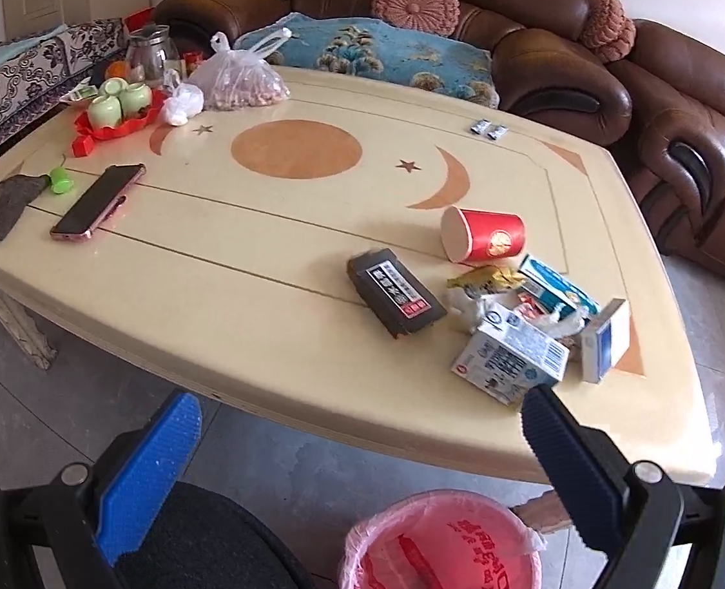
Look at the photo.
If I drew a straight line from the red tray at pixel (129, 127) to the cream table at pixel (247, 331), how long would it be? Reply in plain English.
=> The cream table at pixel (247, 331) lies at a distance from the red tray at pixel (129, 127) of about 0.489 m.
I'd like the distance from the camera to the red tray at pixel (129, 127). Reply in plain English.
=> Looking through the camera, the red tray at pixel (129, 127) is about 0.565 m away.
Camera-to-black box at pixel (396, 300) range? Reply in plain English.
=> The distance from the camera to the black box at pixel (396, 300) is 0.371 m.
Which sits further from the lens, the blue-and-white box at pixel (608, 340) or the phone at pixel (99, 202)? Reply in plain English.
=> Checking the phone at pixel (99, 202) against the blue-and-white box at pixel (608, 340), the farther from the camera turns out to be the phone.
